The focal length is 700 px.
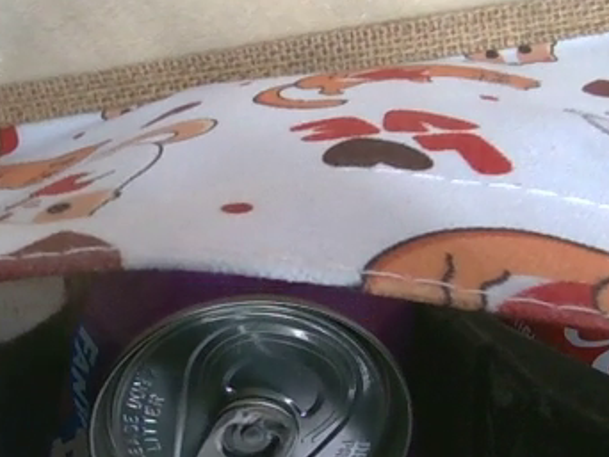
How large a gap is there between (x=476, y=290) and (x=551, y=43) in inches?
6.26

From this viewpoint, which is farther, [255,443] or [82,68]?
[82,68]

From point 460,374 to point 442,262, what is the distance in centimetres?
4.1

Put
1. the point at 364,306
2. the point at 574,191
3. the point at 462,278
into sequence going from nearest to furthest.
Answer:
1. the point at 462,278
2. the point at 574,191
3. the point at 364,306

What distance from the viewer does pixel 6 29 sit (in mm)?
189

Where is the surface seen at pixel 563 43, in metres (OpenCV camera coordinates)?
(0.075, -0.054, 0.207)

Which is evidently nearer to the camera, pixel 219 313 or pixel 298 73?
pixel 219 313

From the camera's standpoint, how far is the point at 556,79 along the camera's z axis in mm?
178

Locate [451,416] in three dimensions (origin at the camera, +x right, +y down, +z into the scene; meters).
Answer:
(0.023, 0.030, 0.116)

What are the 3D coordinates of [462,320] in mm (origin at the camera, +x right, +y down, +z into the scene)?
(25, 15, 116)

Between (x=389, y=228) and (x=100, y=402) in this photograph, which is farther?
(x=100, y=402)

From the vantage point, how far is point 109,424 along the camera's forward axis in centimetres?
10.9

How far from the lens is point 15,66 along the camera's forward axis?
0.194 m

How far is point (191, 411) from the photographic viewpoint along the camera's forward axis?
112 mm

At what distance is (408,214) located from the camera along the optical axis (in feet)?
0.274

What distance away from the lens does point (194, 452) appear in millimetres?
113

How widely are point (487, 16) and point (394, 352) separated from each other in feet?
0.404

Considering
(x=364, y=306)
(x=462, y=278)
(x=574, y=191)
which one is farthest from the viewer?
(x=364, y=306)

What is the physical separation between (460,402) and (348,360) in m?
0.018

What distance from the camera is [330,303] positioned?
11.5 centimetres

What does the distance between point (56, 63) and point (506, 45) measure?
132mm

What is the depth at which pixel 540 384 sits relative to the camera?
0.090 metres

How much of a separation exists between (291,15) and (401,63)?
0.112 feet
